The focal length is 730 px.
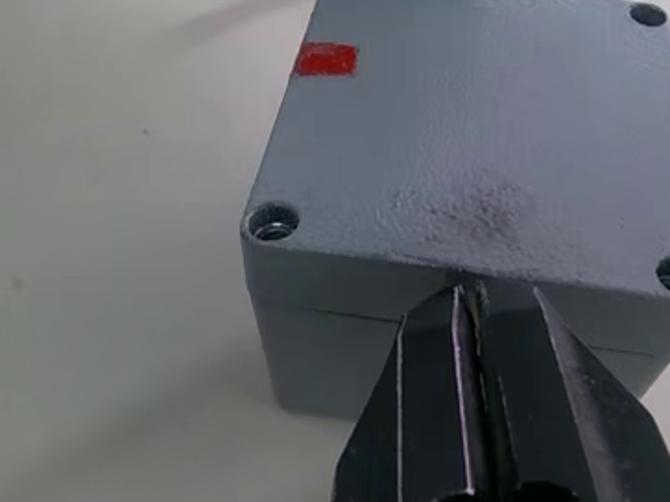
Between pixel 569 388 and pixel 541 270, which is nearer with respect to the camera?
pixel 569 388

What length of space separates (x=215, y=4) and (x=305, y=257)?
0.127 metres

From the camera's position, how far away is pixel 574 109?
0.119 meters

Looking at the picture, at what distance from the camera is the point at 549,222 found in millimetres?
104

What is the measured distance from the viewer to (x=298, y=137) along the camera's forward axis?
0.115 metres

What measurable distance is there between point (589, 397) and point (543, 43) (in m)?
0.079

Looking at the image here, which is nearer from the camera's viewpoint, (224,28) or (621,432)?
(621,432)

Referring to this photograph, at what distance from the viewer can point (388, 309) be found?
0.107 meters

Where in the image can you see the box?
(377, 338)

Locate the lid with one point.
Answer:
[478,135]

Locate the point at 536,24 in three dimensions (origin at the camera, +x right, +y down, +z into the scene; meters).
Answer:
(0.038, -0.042, 0.132)

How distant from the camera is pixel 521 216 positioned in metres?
0.105

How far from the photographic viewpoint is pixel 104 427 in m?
0.135

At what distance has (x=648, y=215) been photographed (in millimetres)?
104

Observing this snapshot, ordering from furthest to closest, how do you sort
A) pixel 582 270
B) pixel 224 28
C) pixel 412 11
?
pixel 224 28 → pixel 412 11 → pixel 582 270

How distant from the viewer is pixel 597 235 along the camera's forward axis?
0.335 feet

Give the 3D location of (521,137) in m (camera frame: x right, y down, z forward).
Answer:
(0.030, -0.018, 0.115)

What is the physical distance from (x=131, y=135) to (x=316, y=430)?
0.283 feet

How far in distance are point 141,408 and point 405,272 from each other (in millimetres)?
64
